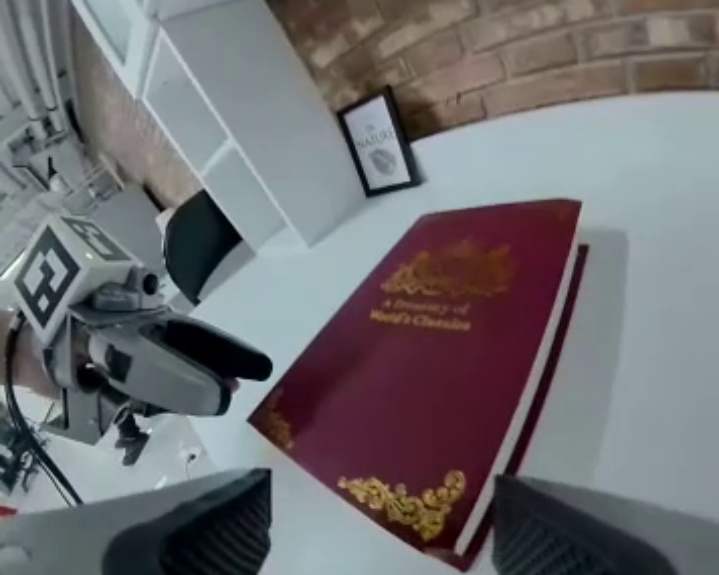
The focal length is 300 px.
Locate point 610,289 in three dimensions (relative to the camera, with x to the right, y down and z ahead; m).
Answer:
(0.187, -0.004, 0.188)

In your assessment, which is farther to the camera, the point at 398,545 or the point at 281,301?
the point at 281,301

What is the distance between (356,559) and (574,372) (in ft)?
0.580

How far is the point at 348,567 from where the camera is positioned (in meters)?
0.135

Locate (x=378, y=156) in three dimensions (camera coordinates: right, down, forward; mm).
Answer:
(38, -278, 630)

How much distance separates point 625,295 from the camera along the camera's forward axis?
178mm

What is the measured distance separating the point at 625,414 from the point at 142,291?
34.1 centimetres

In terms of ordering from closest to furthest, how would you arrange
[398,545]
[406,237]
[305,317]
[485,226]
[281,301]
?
[398,545], [485,226], [406,237], [305,317], [281,301]

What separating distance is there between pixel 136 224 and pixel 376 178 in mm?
2423

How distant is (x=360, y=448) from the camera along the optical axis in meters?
0.141

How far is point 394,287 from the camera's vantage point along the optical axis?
0.245 metres

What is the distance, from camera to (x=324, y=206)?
0.642m

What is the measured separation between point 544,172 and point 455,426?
1.282 ft

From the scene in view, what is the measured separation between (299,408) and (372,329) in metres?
0.075

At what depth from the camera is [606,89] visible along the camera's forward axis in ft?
1.140

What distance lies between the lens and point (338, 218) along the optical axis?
66.5 centimetres

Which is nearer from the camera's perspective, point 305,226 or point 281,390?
point 281,390

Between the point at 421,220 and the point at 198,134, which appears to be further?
the point at 198,134

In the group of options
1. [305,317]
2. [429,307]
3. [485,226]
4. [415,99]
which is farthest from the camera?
[415,99]

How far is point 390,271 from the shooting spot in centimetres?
26.8

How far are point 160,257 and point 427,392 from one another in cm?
273.3

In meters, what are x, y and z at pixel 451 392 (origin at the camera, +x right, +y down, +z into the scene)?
(0.046, 0.052, 0.143)

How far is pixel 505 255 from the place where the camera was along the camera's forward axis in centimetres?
20.7
